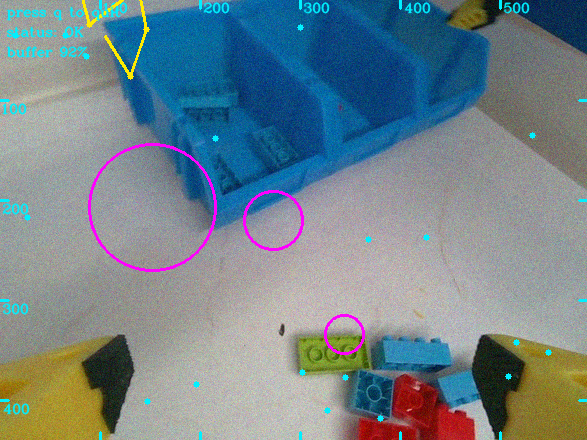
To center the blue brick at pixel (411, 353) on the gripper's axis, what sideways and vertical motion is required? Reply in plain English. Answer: Lining up the fingers on the blue brick at pixel (411, 353) means moving them 100 mm right and 171 mm down.
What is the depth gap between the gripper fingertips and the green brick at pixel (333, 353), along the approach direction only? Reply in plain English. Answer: Measured along the approach axis, the fingertips are short of the green brick at pixel (333, 353) by 172 mm.
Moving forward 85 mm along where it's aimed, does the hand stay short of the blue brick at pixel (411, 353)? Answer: Yes.
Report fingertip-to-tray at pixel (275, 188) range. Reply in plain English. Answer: The gap from the gripper tips to the tray at pixel (275, 188) is around 288 mm.
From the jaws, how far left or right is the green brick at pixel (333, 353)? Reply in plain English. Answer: Measured sideways from the fingers, the position of the green brick at pixel (333, 353) is 33 mm right.
